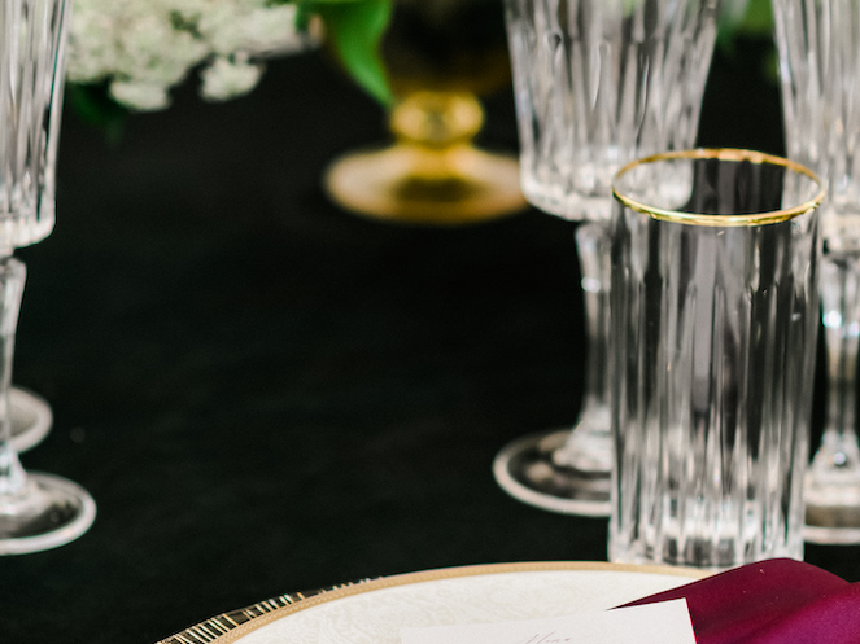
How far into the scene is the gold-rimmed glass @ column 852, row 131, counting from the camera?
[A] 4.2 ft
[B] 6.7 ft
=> [A]
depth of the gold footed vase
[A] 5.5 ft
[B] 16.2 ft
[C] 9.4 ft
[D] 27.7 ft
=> [A]
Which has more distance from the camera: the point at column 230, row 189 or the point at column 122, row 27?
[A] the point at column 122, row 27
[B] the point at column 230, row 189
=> [B]
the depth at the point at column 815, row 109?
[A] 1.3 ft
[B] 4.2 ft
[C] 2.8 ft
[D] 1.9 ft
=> [B]
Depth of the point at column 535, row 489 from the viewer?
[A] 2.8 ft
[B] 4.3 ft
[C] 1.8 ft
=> [B]
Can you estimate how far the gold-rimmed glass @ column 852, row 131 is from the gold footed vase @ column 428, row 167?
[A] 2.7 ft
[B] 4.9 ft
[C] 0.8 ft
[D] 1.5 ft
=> [D]
